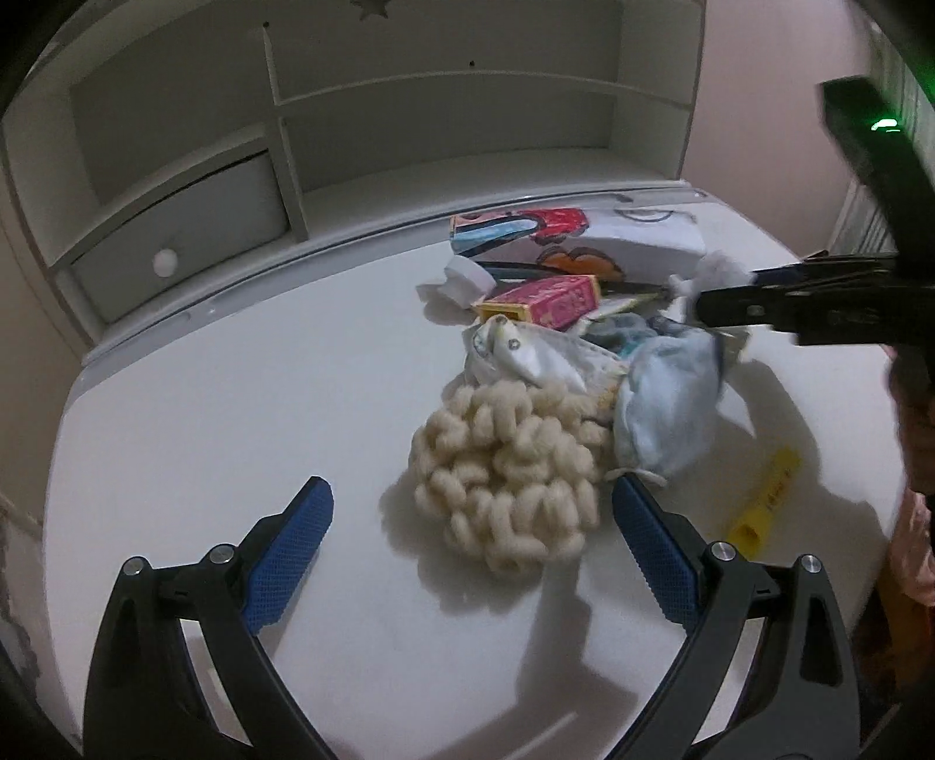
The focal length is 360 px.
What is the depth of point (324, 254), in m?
0.255
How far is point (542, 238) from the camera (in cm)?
18.1
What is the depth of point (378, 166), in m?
0.367
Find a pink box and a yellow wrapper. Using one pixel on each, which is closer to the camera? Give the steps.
Pink box: at (543, 300), depth ≈ 15.7 cm
Yellow wrapper: at (762, 507), depth ≈ 11.3 cm
Compare the depths: 11.3 < 15.7
Answer: yellow wrapper
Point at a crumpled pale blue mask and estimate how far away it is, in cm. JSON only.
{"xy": [667, 402], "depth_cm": 11.3}
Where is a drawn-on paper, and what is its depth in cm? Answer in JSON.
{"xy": [578, 239], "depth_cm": 17.7}
